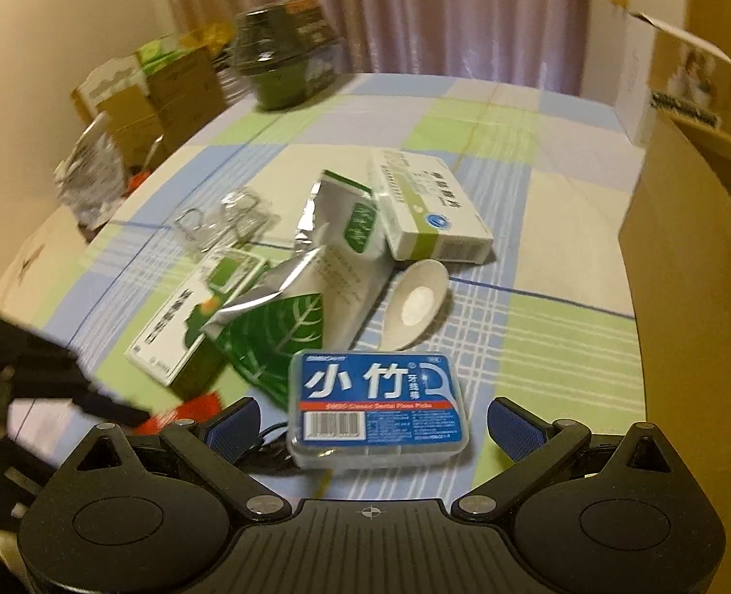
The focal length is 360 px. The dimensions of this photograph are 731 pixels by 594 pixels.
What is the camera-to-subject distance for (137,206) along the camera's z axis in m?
0.396

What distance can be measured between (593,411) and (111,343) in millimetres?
365

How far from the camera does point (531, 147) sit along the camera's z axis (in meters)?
0.359

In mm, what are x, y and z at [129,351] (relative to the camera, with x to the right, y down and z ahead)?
(-162, 35, 210)

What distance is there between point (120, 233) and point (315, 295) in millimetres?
321

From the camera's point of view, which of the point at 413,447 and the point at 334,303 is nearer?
the point at 413,447

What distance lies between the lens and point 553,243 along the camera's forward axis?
0.262 metres

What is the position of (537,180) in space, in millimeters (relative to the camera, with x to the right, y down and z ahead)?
(168, -115, 316)

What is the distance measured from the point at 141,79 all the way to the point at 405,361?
1.165 meters

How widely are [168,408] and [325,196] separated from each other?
0.619ft

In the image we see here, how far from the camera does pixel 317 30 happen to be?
45.1 cm

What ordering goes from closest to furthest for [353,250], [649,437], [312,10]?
[649,437] → [353,250] → [312,10]

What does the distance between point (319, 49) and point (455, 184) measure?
369 mm

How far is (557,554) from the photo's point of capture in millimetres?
38

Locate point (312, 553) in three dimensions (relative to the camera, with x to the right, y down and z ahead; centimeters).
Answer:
(-0.8, 3.7, 4.3)

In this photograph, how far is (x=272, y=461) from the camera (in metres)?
0.175

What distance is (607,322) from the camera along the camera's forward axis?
0.211m

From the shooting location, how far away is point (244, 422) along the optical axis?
111mm

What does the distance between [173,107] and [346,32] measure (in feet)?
2.320

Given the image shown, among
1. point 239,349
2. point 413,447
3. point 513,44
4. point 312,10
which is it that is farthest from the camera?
point 513,44

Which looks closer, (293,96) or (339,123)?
(339,123)

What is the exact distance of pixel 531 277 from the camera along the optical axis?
24.4cm

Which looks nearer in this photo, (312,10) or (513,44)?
(312,10)
